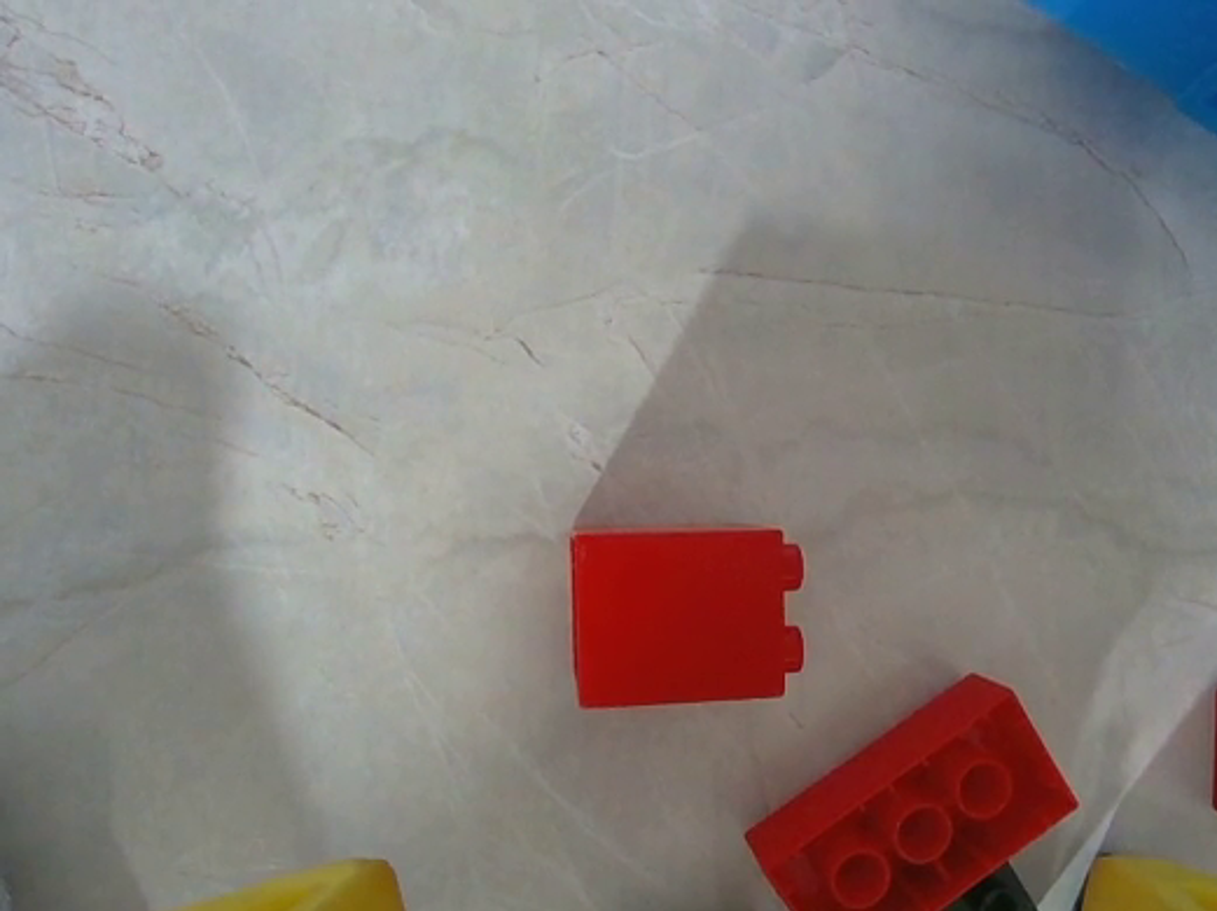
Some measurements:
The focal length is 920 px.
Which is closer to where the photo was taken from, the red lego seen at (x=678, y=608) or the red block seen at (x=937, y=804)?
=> the red lego
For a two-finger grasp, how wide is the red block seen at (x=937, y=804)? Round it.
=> 0.04 m
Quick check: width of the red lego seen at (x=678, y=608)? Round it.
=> 0.04 m
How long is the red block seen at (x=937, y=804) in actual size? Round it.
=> 0.06 m
